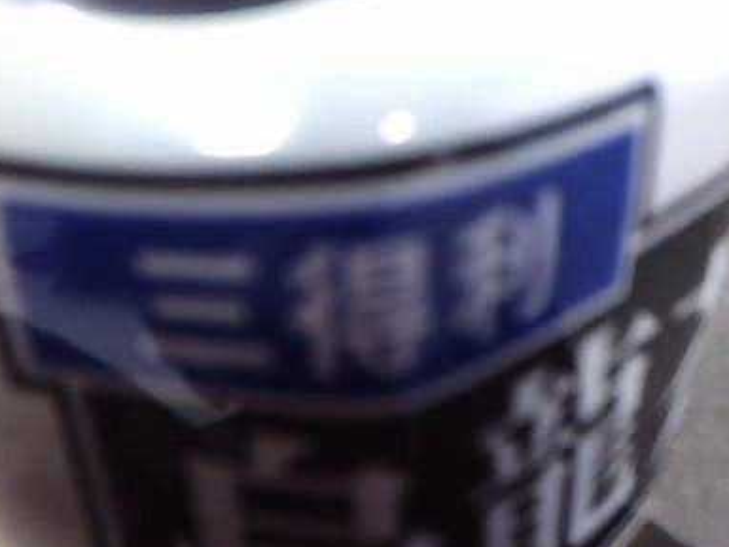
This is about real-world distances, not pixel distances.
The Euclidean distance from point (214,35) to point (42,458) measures 43 mm.
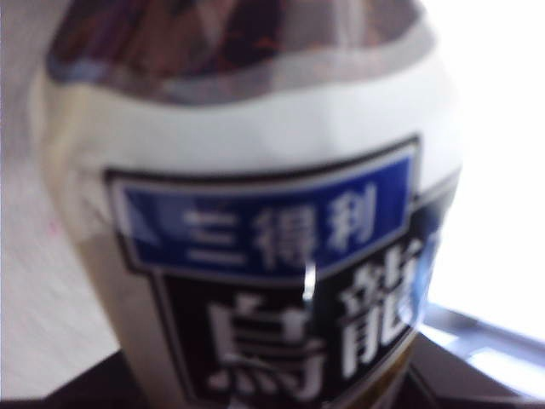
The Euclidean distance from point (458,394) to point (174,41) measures 107 mm.
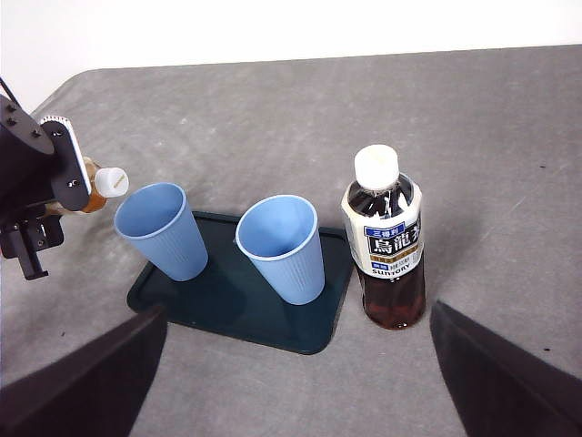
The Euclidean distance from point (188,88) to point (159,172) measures 239 mm.
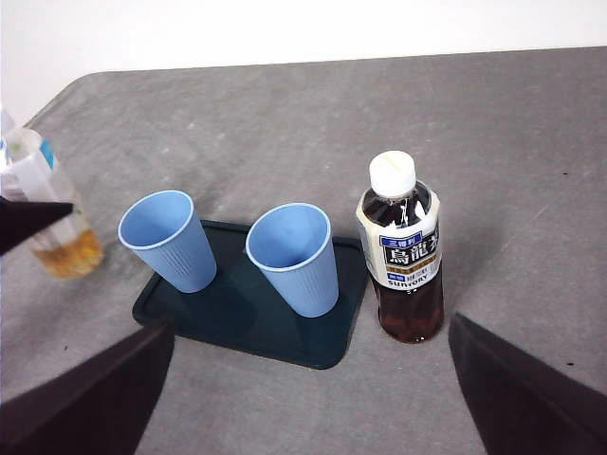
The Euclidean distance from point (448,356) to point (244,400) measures 201 mm.
